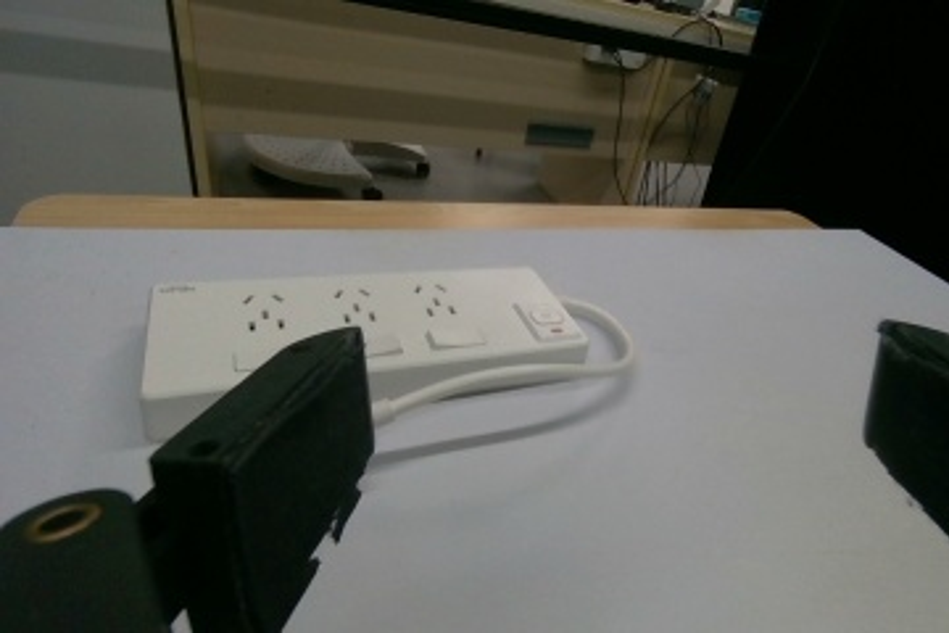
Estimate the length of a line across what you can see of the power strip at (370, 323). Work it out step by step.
Physical span ≈ 21.1 cm
Edge pixels: (146, 365), (548, 291)
Span in pixels = √((548 − 146)² + (365 − 291)²) = 409 px
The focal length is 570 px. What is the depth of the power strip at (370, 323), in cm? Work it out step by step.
Distance = focal length × physical span / span in pixels = 570 × 21.1 / 409 = 29.4 cm
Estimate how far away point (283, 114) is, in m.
1.355
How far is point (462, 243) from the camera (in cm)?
44.7
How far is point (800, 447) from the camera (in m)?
0.331
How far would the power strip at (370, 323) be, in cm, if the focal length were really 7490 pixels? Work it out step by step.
Distance = focal length × physical span / span in pixels = 7490 × 21.1 / 409 = 386.4 cm
